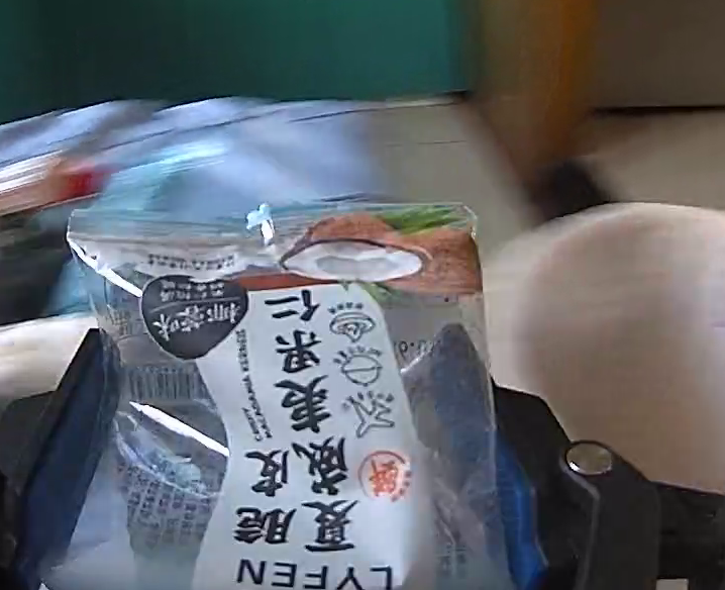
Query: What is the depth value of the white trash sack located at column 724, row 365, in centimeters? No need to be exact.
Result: Close to 41 centimeters.
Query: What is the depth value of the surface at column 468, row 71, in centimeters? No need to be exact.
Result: Close to 182 centimeters.
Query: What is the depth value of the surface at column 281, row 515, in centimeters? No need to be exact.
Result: Close to 8 centimeters.
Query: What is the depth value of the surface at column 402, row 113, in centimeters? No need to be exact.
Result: Close to 184 centimeters.
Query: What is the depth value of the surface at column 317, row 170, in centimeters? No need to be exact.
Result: Close to 45 centimeters.
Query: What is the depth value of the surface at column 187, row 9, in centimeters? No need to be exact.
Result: Close to 163 centimeters.
